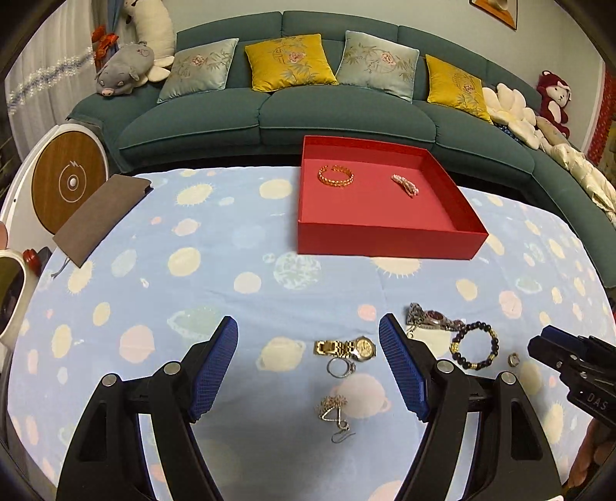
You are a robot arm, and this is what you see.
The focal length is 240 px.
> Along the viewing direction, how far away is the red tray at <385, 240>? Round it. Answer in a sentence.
The red tray at <385, 240> appears at a camera distance of 25 cm.
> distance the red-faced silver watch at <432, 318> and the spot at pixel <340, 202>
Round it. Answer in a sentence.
The 3D distance between the red-faced silver watch at <432, 318> and the spot at pixel <340, 202> comes to 20 cm.
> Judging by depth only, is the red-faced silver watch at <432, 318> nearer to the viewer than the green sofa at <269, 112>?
Yes.
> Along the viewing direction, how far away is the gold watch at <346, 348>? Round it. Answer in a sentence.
The z-distance from the camera to the gold watch at <346, 348> is 20 cm.
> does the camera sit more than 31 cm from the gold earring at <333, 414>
No.
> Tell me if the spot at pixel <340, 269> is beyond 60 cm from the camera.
No.
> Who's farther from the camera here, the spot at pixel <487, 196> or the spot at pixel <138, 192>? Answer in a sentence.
Ranking the spot at pixel <487, 196> and the spot at pixel <138, 192> by depth, the farther comes out as the spot at pixel <487, 196>.
